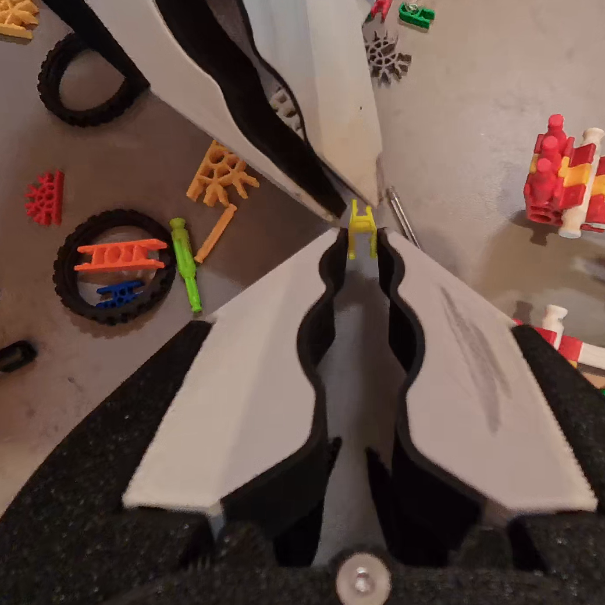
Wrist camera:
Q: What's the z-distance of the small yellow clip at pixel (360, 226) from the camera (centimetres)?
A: Approx. 14.0 centimetres
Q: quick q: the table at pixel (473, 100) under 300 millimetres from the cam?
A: Yes
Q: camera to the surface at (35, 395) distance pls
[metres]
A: Approx. 0.195 metres
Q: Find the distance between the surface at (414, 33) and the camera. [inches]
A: Approx. 7.1 inches
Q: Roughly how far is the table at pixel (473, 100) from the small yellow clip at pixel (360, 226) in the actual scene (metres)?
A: Approx. 0.080 metres
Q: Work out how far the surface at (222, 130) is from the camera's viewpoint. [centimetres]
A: Approx. 13.1 centimetres
